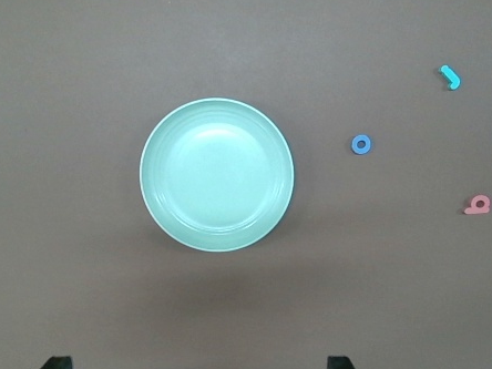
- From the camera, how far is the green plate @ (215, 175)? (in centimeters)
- About 57.2 centimeters from the camera.
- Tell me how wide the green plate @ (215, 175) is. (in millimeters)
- 199 millimeters or so.
